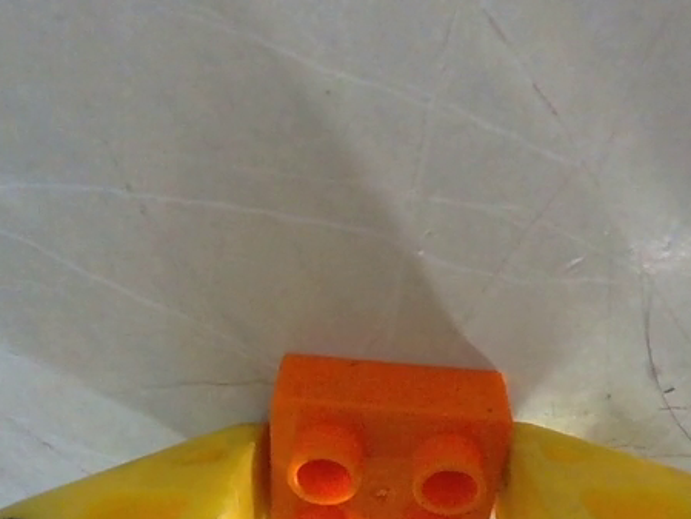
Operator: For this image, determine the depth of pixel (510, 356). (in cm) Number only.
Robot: 8.4
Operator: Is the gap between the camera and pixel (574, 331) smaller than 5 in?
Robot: Yes
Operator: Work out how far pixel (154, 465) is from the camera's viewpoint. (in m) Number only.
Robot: 0.078
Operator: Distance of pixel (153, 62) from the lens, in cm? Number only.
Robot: 6.8
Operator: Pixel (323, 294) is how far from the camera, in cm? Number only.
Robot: 8.2
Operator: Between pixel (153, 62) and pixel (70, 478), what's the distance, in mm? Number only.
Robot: 72
